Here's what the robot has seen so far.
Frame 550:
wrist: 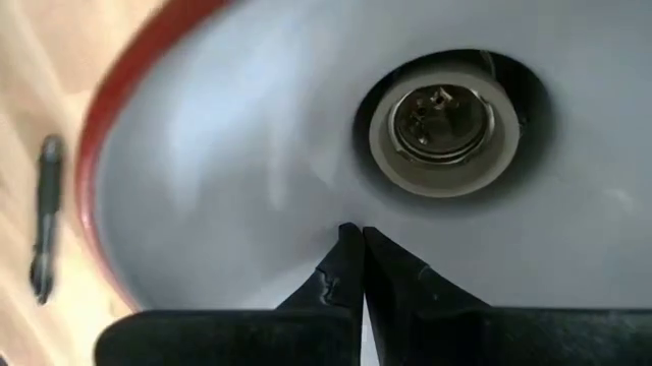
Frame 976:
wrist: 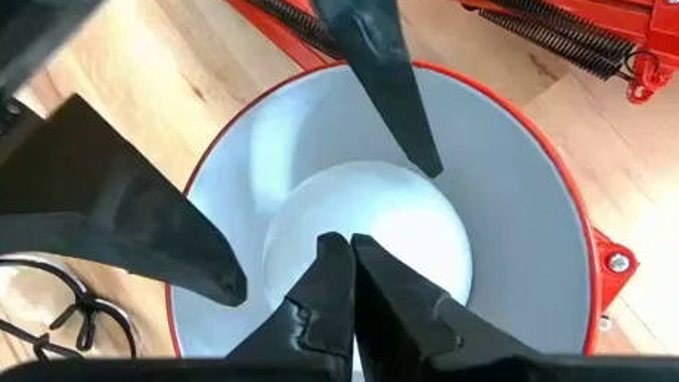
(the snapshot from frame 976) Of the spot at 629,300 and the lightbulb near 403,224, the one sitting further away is the spot at 629,300.
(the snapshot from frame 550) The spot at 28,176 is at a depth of 213 mm.
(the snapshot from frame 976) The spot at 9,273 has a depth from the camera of 306 mm.
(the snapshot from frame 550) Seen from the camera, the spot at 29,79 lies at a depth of 187 mm.
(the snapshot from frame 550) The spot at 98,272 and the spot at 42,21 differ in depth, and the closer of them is the spot at 42,21.
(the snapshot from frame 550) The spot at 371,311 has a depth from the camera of 88 mm.
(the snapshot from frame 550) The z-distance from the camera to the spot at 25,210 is 225 mm.
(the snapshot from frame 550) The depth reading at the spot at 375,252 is 84 mm.
